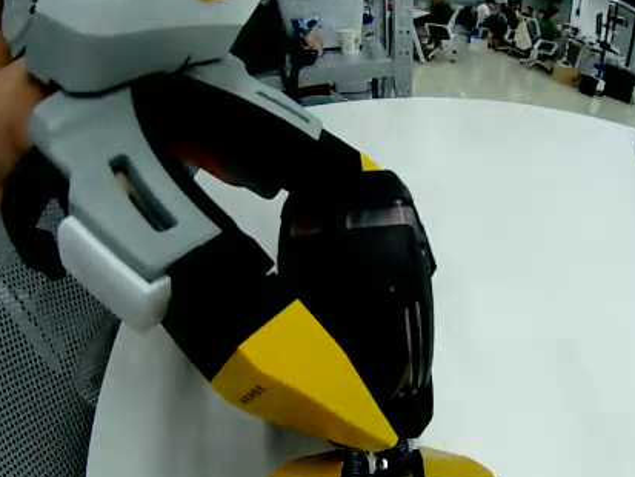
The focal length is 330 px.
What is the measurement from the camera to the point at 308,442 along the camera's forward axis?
0.389 feet

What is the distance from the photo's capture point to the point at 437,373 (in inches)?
5.13

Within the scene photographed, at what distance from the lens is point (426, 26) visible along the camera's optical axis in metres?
3.57

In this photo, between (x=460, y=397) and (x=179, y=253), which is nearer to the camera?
(x=179, y=253)

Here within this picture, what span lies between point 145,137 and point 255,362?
6.7 cm

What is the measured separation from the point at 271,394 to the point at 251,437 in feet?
0.26

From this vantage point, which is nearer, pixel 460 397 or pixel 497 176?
pixel 460 397

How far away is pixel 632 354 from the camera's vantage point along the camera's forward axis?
10.6 centimetres

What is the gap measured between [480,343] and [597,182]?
232 mm

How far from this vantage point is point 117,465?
0.388ft

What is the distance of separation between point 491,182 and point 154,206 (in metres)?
0.24

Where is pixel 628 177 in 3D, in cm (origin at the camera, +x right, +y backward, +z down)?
(32.1, -22.8, -8.7)

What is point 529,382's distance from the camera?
115 millimetres

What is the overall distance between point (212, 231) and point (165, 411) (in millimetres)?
122

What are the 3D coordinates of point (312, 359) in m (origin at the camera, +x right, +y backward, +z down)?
(-0.002, -0.071, 0.027)

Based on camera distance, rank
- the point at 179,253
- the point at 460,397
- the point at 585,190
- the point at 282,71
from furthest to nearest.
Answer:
the point at 282,71, the point at 585,190, the point at 460,397, the point at 179,253

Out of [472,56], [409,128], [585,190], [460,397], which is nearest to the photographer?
[460,397]

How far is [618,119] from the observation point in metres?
2.26

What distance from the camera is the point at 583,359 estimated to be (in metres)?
0.12

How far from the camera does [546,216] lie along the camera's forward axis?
0.20 m

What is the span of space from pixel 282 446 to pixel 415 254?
10.1cm

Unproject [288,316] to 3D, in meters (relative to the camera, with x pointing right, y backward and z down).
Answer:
(-0.007, -0.073, 0.017)

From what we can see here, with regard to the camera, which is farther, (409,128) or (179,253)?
(409,128)
